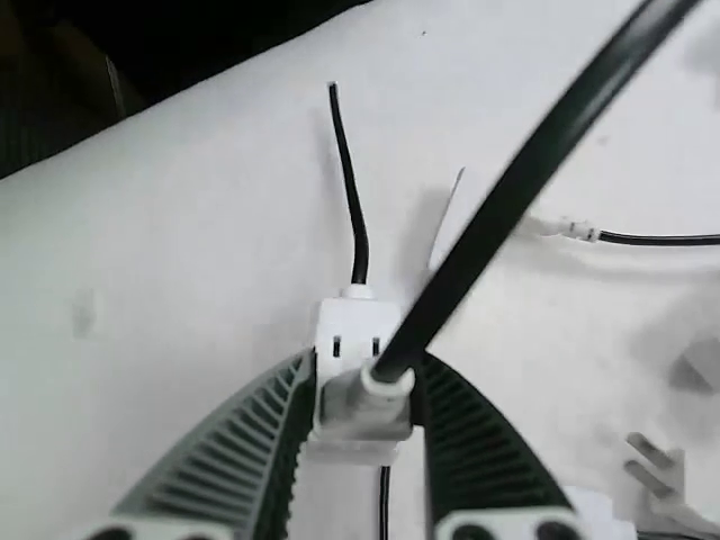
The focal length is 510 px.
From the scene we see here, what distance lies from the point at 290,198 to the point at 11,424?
183 millimetres

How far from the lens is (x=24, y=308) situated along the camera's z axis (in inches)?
11.15

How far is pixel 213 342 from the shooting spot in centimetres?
24.7

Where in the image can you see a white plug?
[362, 408]

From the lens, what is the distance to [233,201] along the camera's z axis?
0.896ft

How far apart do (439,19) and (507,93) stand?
65mm

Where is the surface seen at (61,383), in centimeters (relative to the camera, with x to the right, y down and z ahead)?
(-15.3, 5.7, 26.0)

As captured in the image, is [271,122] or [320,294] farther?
[271,122]

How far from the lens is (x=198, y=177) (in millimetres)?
285

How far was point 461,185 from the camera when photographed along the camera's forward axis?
21.3cm

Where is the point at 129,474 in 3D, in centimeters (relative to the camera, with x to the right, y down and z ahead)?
(-10.6, 9.3, 23.4)

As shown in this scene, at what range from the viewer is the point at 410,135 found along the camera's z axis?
26.1cm

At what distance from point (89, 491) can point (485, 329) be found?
0.196 metres

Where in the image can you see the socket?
[354,326]

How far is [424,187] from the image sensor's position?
0.248 meters

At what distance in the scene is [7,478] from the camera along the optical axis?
0.249 metres

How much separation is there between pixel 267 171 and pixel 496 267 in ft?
0.433

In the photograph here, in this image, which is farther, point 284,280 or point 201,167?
point 201,167

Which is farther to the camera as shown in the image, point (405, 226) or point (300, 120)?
point (300, 120)
